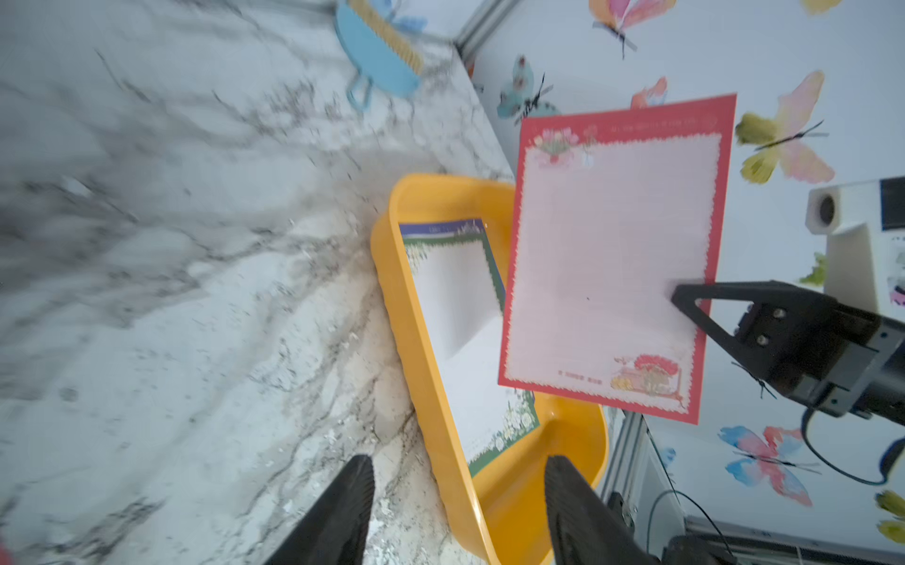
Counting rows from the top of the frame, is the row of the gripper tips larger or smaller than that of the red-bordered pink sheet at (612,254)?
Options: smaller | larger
larger
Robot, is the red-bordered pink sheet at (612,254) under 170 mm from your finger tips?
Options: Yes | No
No
